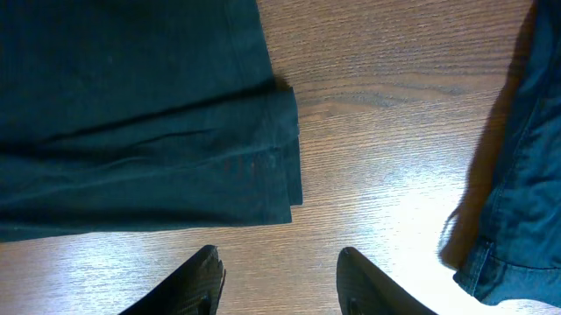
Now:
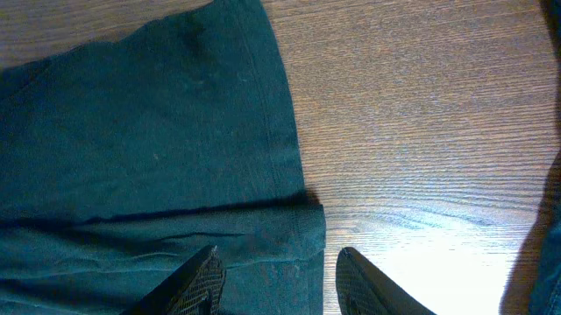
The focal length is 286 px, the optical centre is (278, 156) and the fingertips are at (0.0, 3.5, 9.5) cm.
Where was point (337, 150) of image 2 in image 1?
[304, 28]
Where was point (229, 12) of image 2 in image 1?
out of view
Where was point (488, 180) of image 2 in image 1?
[460, 46]
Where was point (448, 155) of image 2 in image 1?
[419, 22]
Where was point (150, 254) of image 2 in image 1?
[121, 160]
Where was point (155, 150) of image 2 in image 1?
[109, 52]
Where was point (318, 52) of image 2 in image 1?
out of view
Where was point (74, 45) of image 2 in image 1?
out of view
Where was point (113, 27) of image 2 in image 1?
out of view
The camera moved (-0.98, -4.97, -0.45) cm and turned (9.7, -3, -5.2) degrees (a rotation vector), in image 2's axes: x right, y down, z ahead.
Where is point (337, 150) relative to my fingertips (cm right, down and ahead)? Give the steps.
Match in image 1: (304, 28)
Lens distortion: small
Corrected for the turn = (304, 28) rotated by (-9.7, 3, 5.2) degrees = (326, 85)
Parallax in y = 85 - 150 = -65 px
Pixels from centre = 85 - 156 = -71 px
Depth = (focal length · move down - pixels from centre · move ahead) / parallax = (286 · (-4.97) - (-71) · (-0.45)) / (-65) = (-1421.42 - 31.95) / (-65) = -1453.37 / (-65) = 22.4 cm
Right of the camera = (x - centre x) · depth / focal length = (337 - 278) · 22.4 / 286 = 4.6 cm
Down from the camera = (y - centre y) · depth / focal length = (150 - 156) · 22.4 / 286 = -0.5 cm
From the fingertips = (right, down, depth) - fingertips = (4.6, -0.5, 22.4) - (0.0, 3.5, 9.5) = (4.6, -4.0, 12.9) cm
Between the fingers? no
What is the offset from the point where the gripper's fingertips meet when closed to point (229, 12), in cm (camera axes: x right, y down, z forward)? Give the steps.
Match in image 1: out of view, so can't triangulate
Estimated depth ≈ 22.5 cm
Right of the camera ≈ -3.9 cm
Down from the camera ≈ -11.5 cm
From the fingertips = (right, down, depth) - fingertips = (-3.9, -11.5, 22.5) - (0.0, 3.5, 9.5) = (-3.9, -15.0, 13.0) cm
Between the fingers? no
